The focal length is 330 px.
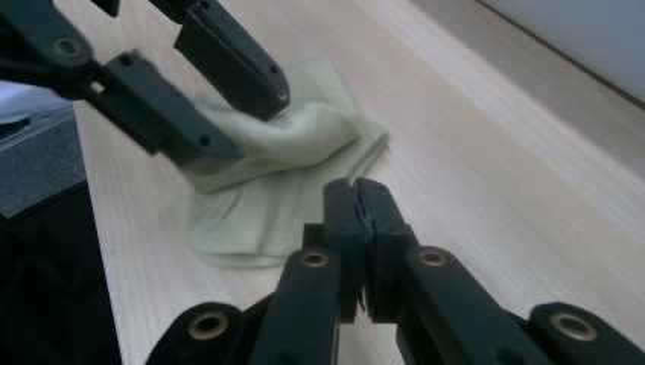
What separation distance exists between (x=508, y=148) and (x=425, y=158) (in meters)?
0.038

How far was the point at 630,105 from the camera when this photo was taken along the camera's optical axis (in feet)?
0.508

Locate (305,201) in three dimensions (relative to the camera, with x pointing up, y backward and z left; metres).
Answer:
(-0.009, -0.149, 0.008)

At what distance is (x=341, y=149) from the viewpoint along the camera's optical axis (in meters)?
0.158

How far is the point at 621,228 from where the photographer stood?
129 mm

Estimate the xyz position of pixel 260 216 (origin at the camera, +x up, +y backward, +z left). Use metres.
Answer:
(-0.015, -0.147, 0.027)

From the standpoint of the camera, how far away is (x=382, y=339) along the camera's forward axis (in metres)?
0.119

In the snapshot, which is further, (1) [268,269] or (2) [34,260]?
(2) [34,260]

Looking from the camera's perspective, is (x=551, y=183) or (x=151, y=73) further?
(x=551, y=183)

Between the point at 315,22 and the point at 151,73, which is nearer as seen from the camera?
the point at 151,73

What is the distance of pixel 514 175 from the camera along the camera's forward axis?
14.5cm

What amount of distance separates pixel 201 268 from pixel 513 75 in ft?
0.596

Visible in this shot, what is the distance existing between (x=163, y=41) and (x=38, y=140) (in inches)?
46.37

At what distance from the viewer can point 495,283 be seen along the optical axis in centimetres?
12.4

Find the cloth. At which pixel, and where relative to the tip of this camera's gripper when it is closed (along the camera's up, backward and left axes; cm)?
(305,130), offset (2.8, -2.3, 1.6)

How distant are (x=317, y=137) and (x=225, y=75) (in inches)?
1.69

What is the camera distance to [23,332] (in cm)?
19.5

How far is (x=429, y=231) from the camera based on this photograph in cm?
13.7
